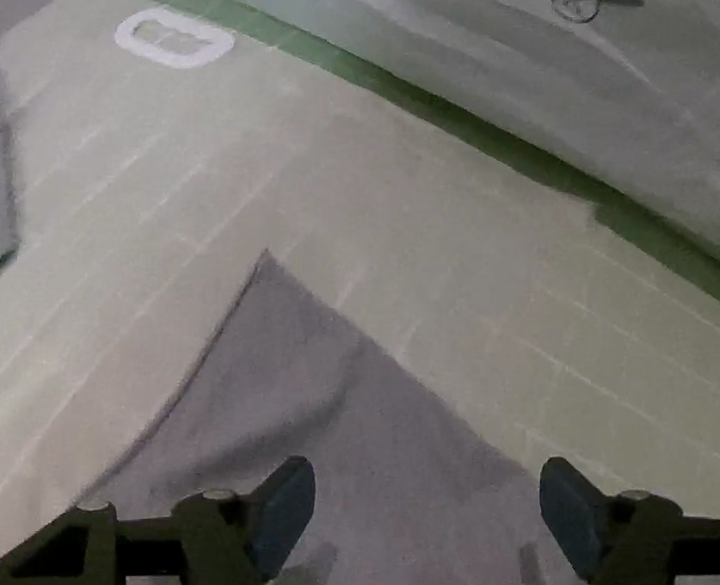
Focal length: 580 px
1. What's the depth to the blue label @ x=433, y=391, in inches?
Not found
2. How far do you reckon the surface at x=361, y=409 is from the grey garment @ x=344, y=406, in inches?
0.3 in
